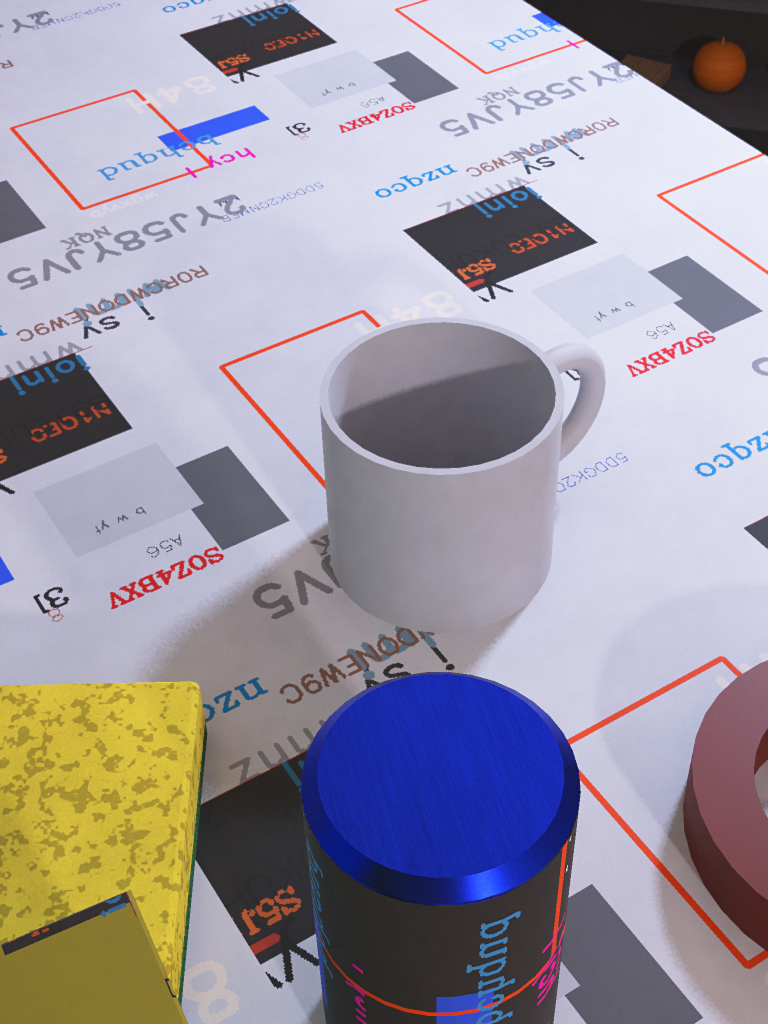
The can near (440, 853) sits 0.333 metres from the camera.
The straight-line distance between the can near (440, 853) and the mug near (442, 418) is 0.268 metres.
The depth at the point at (559, 386) is 0.517 metres.
The estimated depth of the mug near (442, 418) from the camera is 0.577 metres.
Along the camera's viewing axis, the point at (114, 746) is 0.474 metres out.
